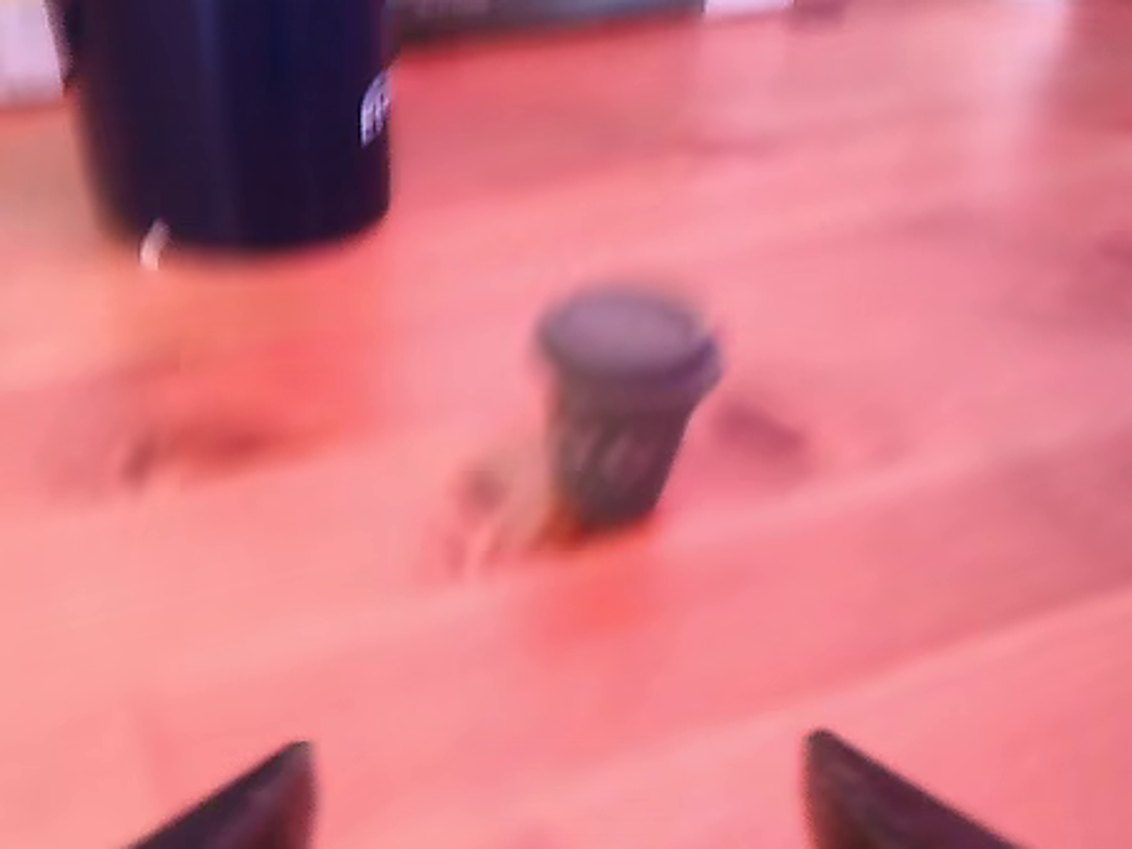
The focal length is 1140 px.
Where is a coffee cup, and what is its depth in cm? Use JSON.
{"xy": [229, 66], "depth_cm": 25.9}
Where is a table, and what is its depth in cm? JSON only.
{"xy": [1003, 514], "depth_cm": 23.6}
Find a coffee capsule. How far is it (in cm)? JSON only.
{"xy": [624, 401], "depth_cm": 19.8}
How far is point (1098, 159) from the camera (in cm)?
36.6
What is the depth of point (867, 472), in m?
0.244
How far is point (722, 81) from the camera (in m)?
0.399
